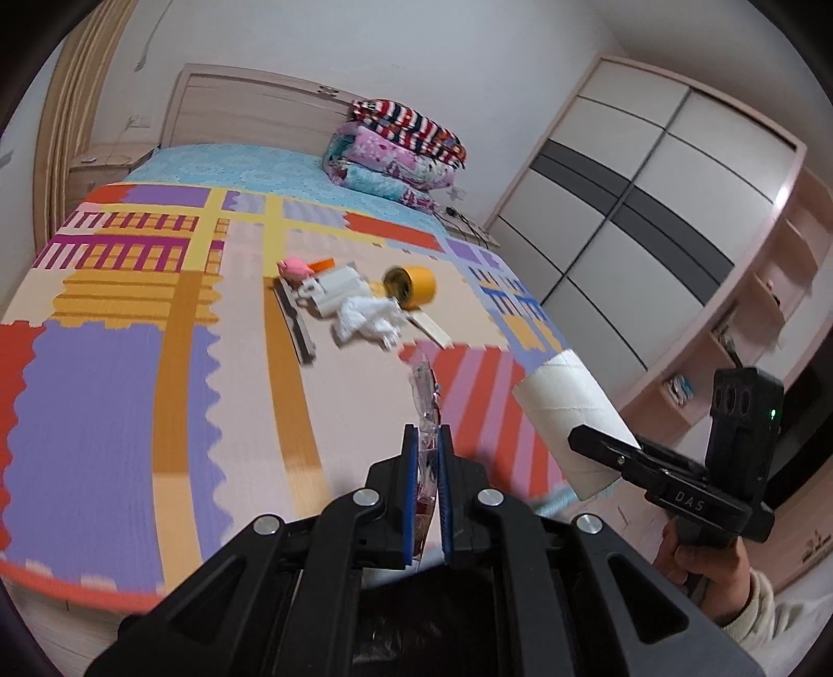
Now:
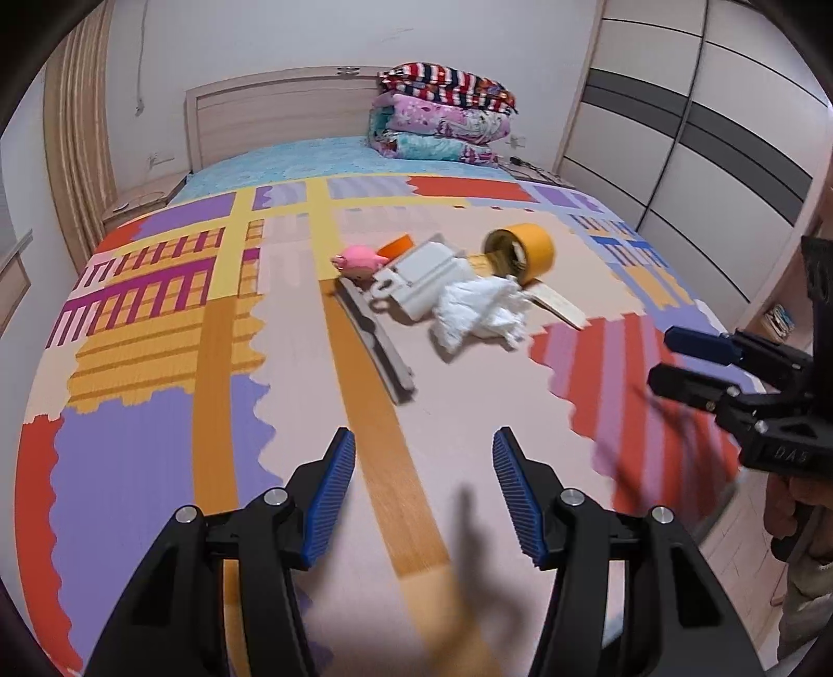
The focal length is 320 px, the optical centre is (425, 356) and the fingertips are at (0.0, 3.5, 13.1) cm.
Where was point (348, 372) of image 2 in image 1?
[273, 339]
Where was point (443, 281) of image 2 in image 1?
[347, 294]
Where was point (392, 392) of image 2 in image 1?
[300, 357]
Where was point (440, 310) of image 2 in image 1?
[341, 312]
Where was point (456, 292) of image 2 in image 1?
[355, 302]
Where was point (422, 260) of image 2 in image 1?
[337, 277]
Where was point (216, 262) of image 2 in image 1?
[190, 243]
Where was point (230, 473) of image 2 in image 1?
[185, 386]
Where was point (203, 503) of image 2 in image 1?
[161, 405]
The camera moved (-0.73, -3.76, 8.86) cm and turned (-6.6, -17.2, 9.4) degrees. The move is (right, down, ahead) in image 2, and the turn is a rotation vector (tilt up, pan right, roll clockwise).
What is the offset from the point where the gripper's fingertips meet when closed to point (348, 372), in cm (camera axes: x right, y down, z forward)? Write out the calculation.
In image 1: (273, 339)
Lens distortion: small
Corrected for the turn = (273, 339) rotated by (6.6, 17.2, -9.4) degrees = (374, 320)
Parallax in y = 320 - 372 = -52 px
Pixels from centre = 320 - 356 = -36 px
Depth = (focal length * move down - pixels from centre * move ahead) / parallax = (320 * (-3.76) - (-36) * 8.86) / (-52) = (-1203.2 - (-318.96)) / (-52) = -884.24 / (-52) = 17.0 cm
Right of the camera = (x - centre x) * depth / focal length = (348 - 425) * 17.0 / 320 = -4.1 cm
Down from the camera = (y - centre y) * depth / focal length = (372 - 356) * 17.0 / 320 = 0.8 cm
Offset = (right, down, depth) - fingertips = (-4.1, 0.8, 17.0) - (0.0, 3.5, 13.1) = (-4.1, -2.7, 3.9) cm
Between the fingers? no
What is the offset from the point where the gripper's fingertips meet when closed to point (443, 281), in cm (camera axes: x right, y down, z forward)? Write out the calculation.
In image 1: (347, 294)
Lens distortion: small
Corrected for the turn = (347, 294) rotated by (6.6, 17.2, -9.4) degrees = (431, 263)
Parallax in y = 263 - 281 = -18 px
Pixels from centre = 263 - 356 = -93 px
Depth = (focal length * move down - pixels from centre * move ahead) / parallax = (320 * (-3.76) - (-93) * 8.86) / (-18) = (-1203.2 - (-823.98)) / (-18) = -379.22 / (-18) = 21.1 cm
Right of the camera = (x - centre x) * depth / focal length = (443 - 425) * 21.1 / 320 = 1.2 cm
Down from the camera = (y - centre y) * depth / focal length = (281 - 356) * 21.1 / 320 = -4.9 cm
Offset = (right, down, depth) - fingertips = (1.2, -4.9, 21.1) - (0.0, 3.5, 13.1) = (1.2, -8.4, 8.0) cm
Between the fingers? no
